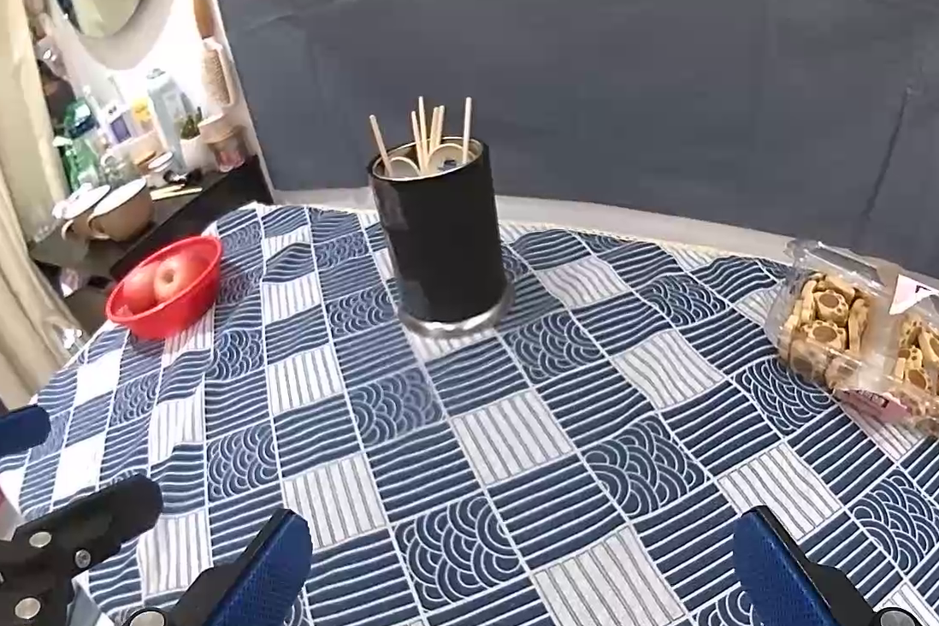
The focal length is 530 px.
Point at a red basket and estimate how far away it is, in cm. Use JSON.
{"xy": [172, 316], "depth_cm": 52.4}
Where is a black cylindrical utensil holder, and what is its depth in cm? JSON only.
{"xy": [438, 220], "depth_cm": 41.8}
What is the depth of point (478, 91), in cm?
58.6
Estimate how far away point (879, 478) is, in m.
0.333
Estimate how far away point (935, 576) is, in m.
0.265
